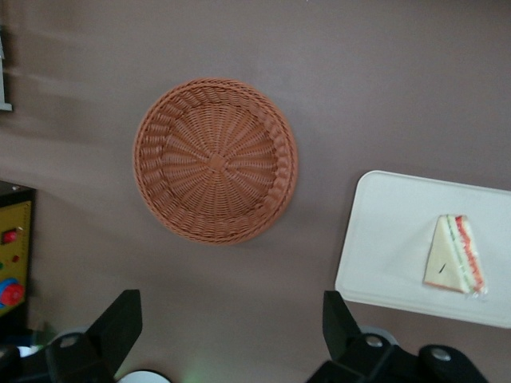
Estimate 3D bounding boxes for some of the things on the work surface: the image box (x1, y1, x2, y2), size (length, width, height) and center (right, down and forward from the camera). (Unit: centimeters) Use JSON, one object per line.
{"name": "round wicker basket", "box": [134, 78, 298, 244], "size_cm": [28.3, 28.2, 6.0], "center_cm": [-7.2, -5.0, 56.8]}

